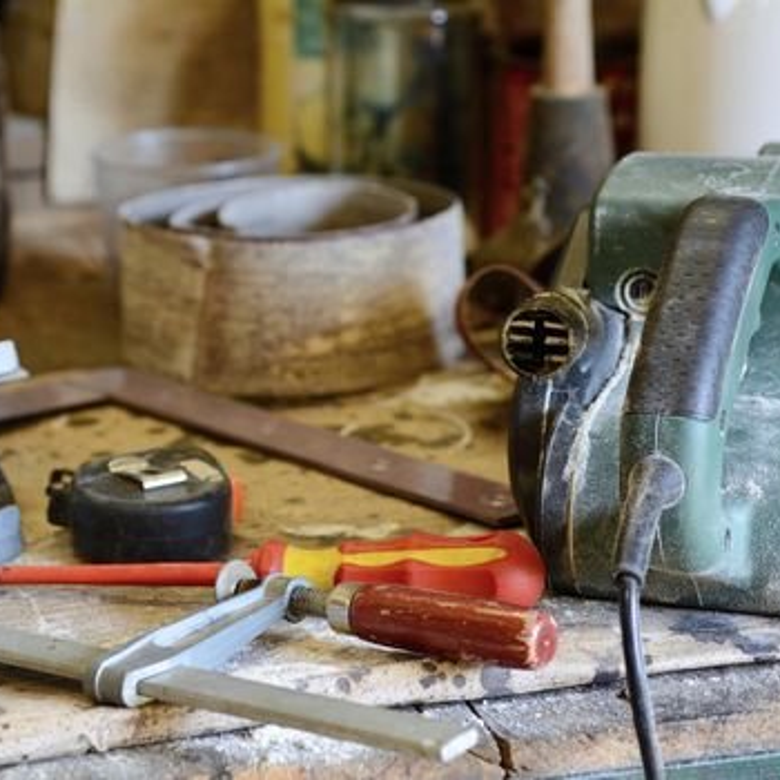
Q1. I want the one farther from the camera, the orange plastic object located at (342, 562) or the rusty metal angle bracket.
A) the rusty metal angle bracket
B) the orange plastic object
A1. A

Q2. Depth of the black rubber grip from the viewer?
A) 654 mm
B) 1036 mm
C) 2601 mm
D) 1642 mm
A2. B

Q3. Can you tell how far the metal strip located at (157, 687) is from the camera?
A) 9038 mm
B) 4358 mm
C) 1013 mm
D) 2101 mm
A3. C

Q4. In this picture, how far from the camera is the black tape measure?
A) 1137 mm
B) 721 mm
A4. A

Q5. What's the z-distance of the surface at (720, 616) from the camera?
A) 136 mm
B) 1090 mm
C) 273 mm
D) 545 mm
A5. B

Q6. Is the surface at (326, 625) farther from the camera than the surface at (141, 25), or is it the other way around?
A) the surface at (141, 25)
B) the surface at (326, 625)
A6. A

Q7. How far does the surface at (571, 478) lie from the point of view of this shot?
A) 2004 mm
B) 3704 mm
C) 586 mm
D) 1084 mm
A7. D

